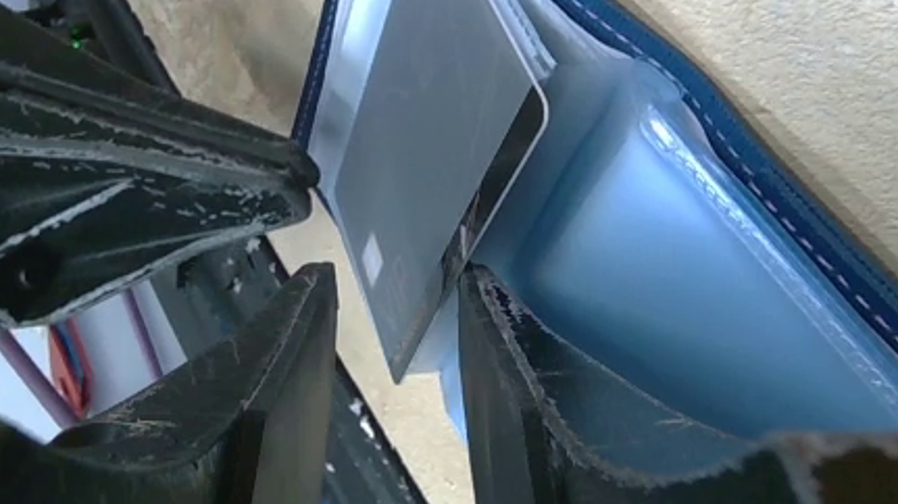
Q1. What distance along the pointing axis separates the jaws from the wallet? Round it.
A1. 0.01 metres

Q2. Which direction, left or right, aligns the end effector with the wallet?
Options: right | left
A2. right

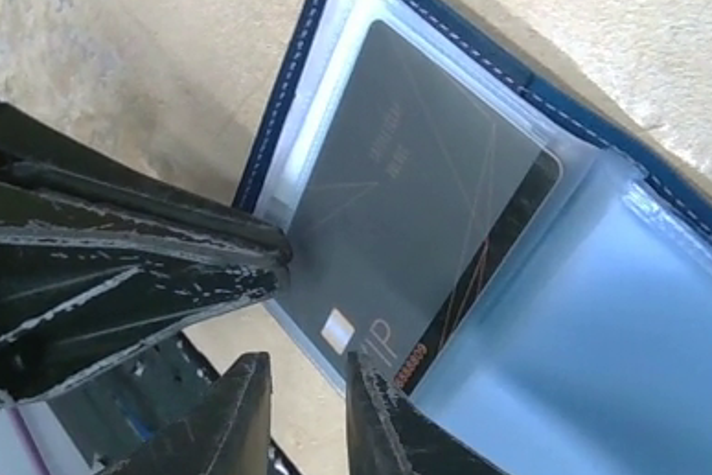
Q3. Which direction, left or right, aligns the end effector with the wallet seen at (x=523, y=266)?
Options: left | right
A3. right

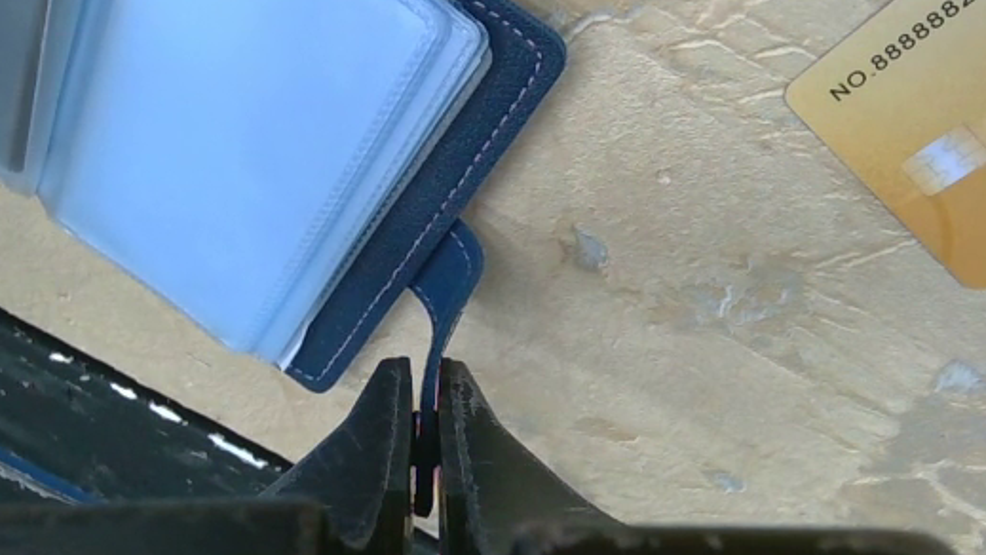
Q4. Which direction, left or right, aligns the end effector with the amber credit card?
Options: right | left
A4. right

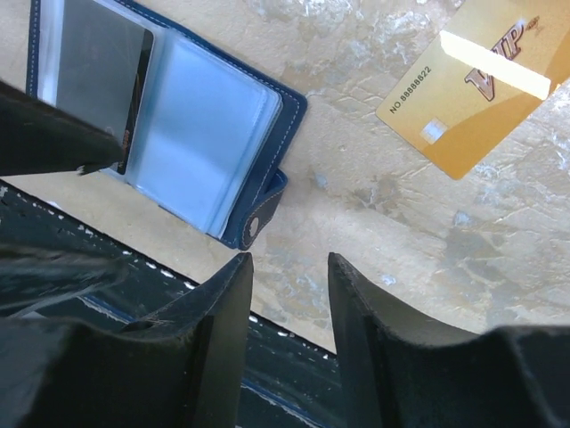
Q5. Which direction, left or right, aligns the end effector with the amber credit card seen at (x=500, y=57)?
Options: right | left
A5. right

